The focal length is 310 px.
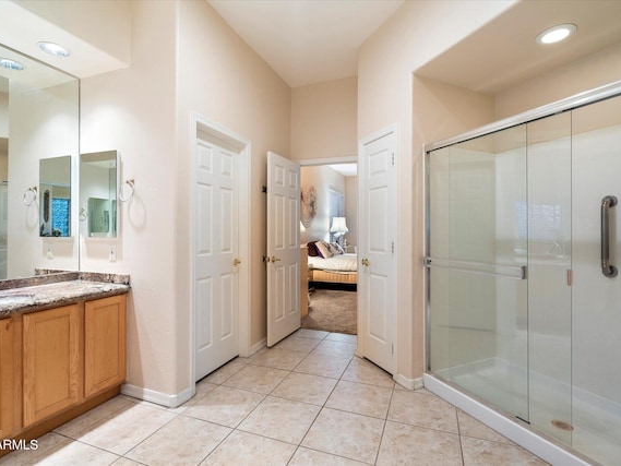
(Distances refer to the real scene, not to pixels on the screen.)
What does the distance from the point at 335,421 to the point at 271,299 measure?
1.49 m

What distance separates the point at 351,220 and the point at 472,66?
7.05 metres

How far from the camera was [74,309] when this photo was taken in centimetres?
201

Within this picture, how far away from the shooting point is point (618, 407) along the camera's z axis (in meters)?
2.02

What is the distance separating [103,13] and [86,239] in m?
1.68

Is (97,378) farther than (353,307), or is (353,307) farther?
(353,307)

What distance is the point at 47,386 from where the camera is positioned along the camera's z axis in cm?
185

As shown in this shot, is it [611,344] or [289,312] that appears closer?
[611,344]

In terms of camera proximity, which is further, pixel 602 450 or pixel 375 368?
pixel 375 368

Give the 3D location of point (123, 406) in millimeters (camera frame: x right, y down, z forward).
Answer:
(-1346, 1252, 2211)

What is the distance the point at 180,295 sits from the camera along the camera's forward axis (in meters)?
2.23

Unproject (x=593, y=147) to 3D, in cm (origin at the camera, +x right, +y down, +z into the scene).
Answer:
(198, -60, 217)

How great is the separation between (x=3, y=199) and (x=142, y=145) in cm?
108

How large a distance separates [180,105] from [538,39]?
2.49m

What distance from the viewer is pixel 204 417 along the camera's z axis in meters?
2.07

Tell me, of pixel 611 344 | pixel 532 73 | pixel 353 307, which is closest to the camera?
pixel 611 344

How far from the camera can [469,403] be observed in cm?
212

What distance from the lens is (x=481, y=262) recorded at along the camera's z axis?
230 centimetres

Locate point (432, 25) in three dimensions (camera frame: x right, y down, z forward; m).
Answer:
(0.89, -1.51, 2.24)

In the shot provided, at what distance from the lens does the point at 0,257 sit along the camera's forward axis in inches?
86.3

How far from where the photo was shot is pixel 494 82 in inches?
103

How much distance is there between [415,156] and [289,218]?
1676 millimetres

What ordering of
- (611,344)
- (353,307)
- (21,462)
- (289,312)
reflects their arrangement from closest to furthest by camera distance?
(21,462) < (611,344) < (289,312) < (353,307)
